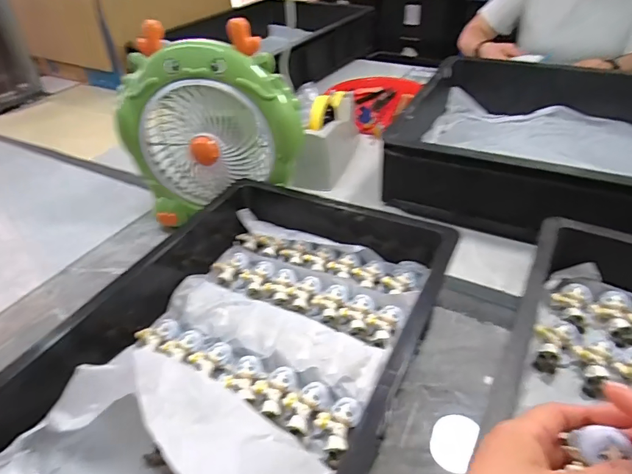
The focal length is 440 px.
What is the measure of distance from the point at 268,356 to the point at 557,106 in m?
0.723

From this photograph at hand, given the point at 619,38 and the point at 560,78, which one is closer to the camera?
the point at 560,78

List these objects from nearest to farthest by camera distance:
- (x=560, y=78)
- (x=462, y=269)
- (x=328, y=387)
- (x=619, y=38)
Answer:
(x=328, y=387)
(x=462, y=269)
(x=560, y=78)
(x=619, y=38)

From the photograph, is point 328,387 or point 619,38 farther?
point 619,38

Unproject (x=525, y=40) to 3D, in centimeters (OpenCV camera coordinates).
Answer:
(55.6, -52.1, 117.3)

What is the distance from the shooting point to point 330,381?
42.0 centimetres

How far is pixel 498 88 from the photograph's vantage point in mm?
847

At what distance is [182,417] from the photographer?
1.156ft

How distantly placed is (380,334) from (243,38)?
0.377 meters

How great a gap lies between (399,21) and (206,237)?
196.5cm

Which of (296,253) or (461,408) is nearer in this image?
(461,408)

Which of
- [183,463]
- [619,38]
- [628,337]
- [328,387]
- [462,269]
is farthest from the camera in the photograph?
[619,38]

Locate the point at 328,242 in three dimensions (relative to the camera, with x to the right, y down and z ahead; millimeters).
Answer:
(17, 8, 579)

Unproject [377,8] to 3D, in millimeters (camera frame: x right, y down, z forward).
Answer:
(299, -1113, 2146)

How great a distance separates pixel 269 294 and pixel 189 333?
0.337 feet

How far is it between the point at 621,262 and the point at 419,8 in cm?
182.9

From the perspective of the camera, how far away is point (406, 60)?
7.307ft

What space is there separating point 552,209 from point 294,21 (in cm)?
107.2

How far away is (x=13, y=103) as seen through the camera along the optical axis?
103.1cm

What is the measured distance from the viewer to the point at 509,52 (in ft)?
3.385

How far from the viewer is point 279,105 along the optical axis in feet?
1.827

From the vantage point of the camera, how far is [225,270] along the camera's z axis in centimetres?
54.7

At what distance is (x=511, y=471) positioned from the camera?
22.2cm
